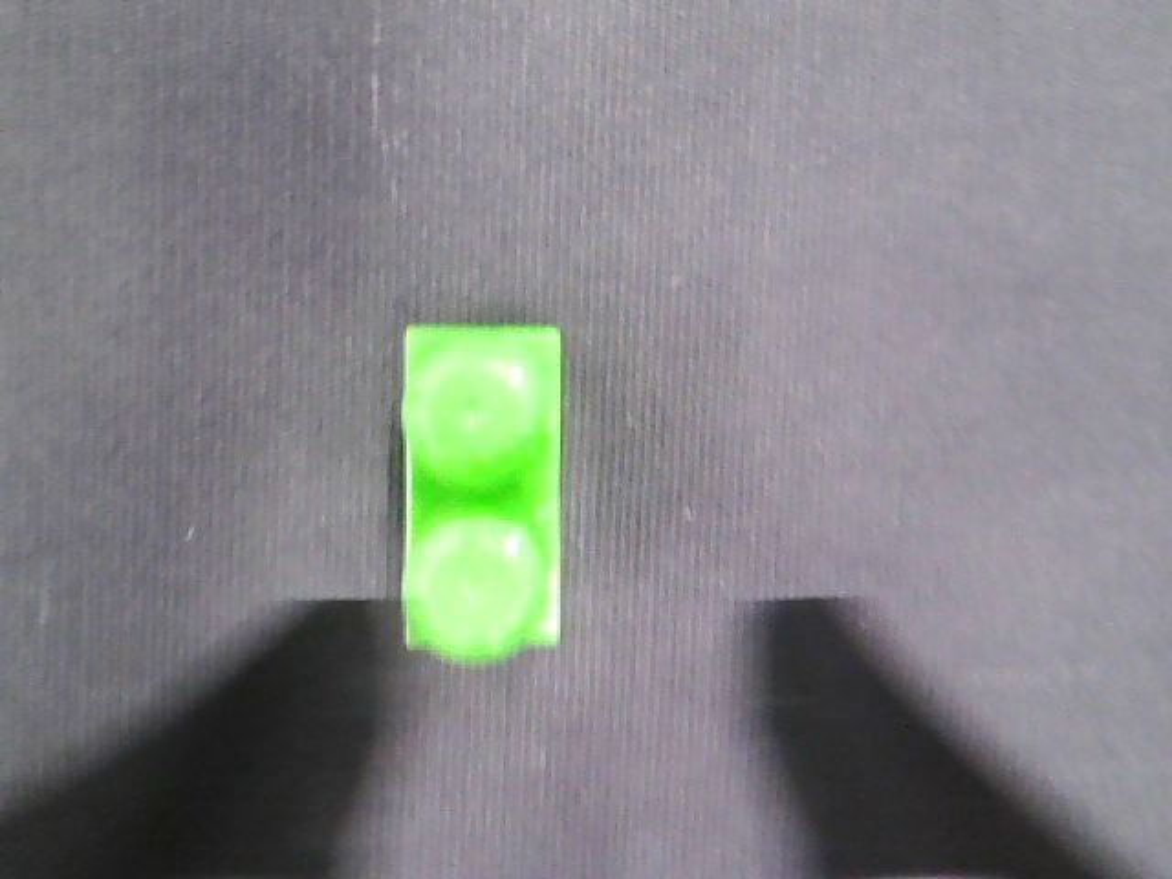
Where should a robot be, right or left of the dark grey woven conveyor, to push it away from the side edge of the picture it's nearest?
right

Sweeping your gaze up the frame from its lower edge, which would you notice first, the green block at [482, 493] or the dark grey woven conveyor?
the green block

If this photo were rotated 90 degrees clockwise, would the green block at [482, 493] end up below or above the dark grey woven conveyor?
above

